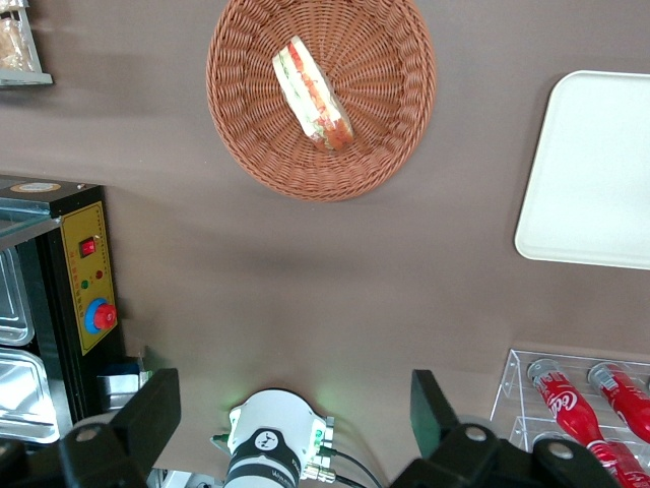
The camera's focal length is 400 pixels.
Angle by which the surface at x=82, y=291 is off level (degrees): 89°
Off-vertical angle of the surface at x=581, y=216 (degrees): 90°
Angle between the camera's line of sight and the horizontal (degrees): 69°
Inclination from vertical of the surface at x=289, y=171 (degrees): 37°
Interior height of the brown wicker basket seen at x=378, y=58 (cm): 5cm
